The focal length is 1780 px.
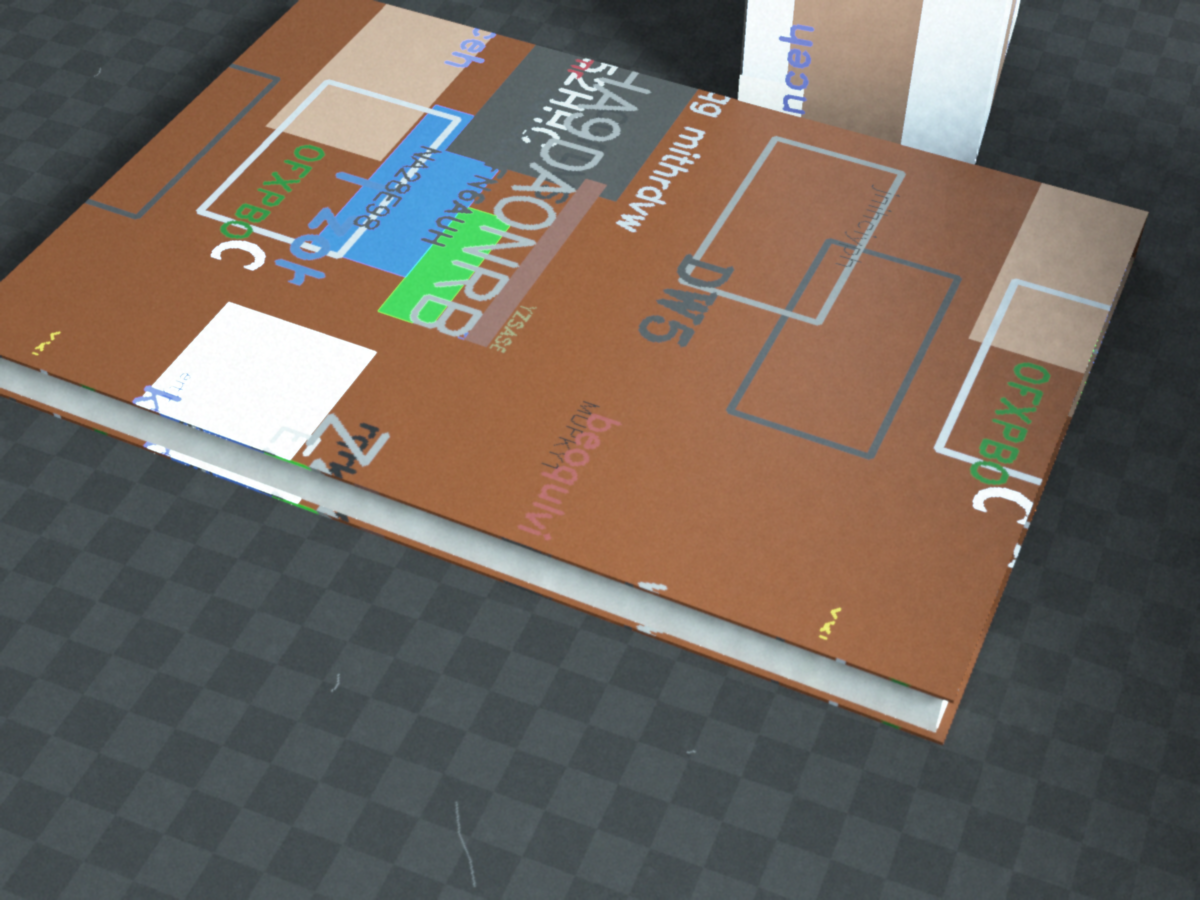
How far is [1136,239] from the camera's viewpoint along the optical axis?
407 mm

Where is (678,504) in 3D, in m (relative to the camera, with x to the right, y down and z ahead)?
(0.015, 0.011, 0.350)

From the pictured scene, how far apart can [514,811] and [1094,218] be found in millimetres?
199

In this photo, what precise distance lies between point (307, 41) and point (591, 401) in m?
0.15

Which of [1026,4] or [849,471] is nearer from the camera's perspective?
[849,471]

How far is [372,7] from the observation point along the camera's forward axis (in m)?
0.47

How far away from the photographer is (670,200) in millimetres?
415

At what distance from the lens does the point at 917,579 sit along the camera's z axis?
13.27 inches

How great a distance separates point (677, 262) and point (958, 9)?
93 millimetres

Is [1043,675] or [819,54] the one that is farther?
[819,54]

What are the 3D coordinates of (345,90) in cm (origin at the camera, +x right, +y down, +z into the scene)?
(-6.4, -9.0, 44.5)

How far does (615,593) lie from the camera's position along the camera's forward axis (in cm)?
34.3

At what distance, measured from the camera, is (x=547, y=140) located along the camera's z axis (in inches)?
16.97

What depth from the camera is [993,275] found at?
398mm

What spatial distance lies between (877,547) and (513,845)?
90mm

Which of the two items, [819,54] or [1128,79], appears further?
[1128,79]

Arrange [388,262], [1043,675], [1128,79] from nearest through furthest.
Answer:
[1043,675]
[388,262]
[1128,79]

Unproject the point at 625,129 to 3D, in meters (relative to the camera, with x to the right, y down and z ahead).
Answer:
(0.006, -0.078, 0.434)

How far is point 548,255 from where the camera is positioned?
0.40 metres

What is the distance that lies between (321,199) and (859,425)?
0.455ft

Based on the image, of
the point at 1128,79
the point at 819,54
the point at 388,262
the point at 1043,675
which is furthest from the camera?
the point at 1128,79

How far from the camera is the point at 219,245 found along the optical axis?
1.322 feet

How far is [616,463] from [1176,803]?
0.404ft
